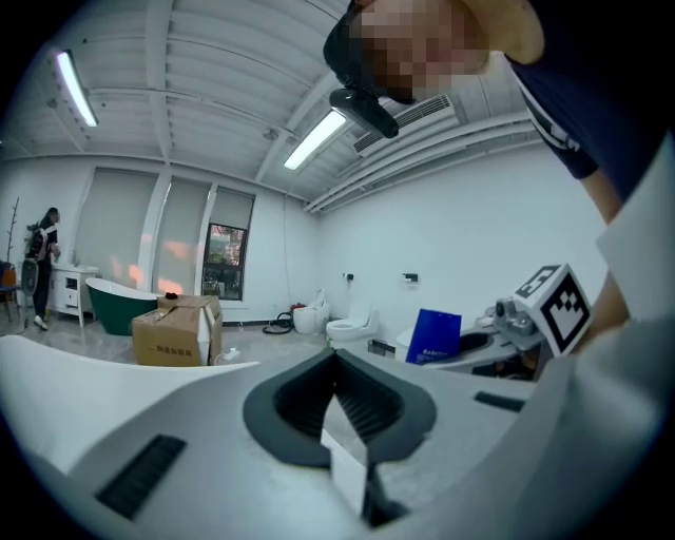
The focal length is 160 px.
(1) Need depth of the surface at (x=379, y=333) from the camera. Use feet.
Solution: Approximately 7.3 feet.
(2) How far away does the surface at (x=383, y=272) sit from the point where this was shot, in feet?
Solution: Approximately 7.6 feet.
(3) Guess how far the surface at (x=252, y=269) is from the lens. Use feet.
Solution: Approximately 9.2 feet.
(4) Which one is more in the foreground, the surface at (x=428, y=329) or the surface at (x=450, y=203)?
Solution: The surface at (x=428, y=329).
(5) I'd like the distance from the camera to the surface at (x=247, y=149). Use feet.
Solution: Approximately 6.4 feet.
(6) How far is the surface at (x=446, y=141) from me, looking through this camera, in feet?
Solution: Approximately 4.2 feet.
